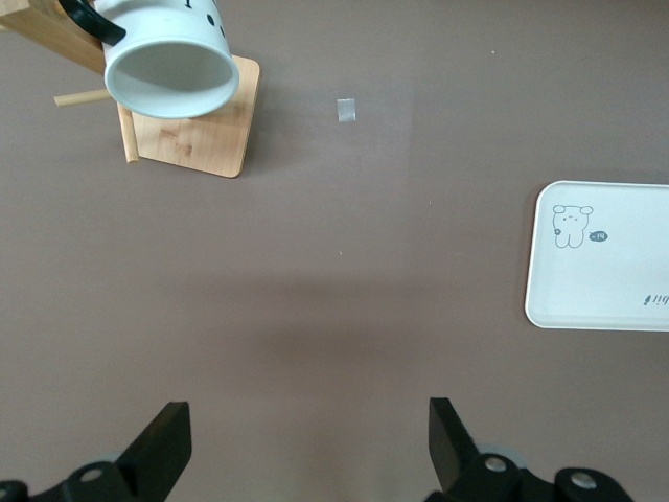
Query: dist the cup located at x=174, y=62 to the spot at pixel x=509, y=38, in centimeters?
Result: 45.3 cm
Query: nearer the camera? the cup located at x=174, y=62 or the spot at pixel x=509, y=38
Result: the cup located at x=174, y=62
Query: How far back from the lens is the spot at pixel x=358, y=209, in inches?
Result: 23.0 in
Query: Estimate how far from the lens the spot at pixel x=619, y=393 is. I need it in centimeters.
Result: 63.8 cm
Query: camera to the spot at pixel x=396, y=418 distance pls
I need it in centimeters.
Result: 63.9 cm
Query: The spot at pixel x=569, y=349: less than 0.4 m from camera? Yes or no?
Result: no
